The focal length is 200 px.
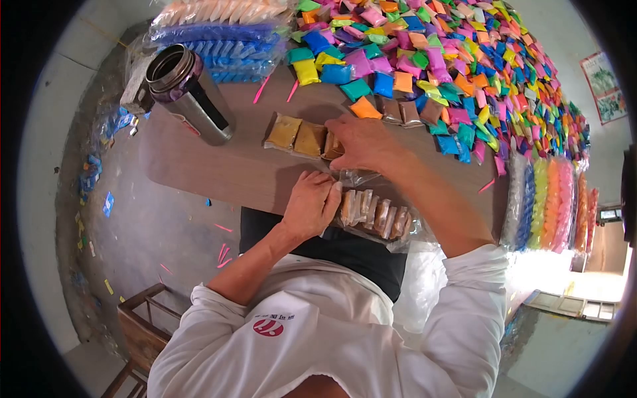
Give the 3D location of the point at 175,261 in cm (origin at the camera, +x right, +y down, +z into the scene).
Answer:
(-85.2, 36.3, 84.9)

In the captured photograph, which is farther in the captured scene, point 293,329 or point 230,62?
point 230,62

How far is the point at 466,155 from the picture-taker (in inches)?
16.96

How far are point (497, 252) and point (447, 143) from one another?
0.312 meters

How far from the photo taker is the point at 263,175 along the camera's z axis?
14.10 inches

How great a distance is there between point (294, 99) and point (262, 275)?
34.5 centimetres

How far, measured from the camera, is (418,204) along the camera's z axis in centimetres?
26.0

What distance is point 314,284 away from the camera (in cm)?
34.5

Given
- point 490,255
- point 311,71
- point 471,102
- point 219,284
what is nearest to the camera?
point 490,255

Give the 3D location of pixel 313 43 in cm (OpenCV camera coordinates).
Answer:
(-3.3, -34.4, 36.3)

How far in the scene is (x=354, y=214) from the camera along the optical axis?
0.314 m

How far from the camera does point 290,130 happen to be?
1.194 ft

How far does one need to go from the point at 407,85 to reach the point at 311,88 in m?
0.223

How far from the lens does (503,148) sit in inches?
17.37

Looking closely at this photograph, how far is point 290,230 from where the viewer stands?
0.317 m

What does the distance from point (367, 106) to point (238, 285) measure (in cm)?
42.0

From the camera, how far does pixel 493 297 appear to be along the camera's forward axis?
0.166 m

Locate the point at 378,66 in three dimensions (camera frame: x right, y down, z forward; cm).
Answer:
(11.7, -30.6, 39.8)

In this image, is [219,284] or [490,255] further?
[219,284]

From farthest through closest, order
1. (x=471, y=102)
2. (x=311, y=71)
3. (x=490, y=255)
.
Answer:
1. (x=471, y=102)
2. (x=311, y=71)
3. (x=490, y=255)

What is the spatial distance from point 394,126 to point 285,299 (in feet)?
1.331

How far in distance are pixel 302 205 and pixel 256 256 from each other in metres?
0.117
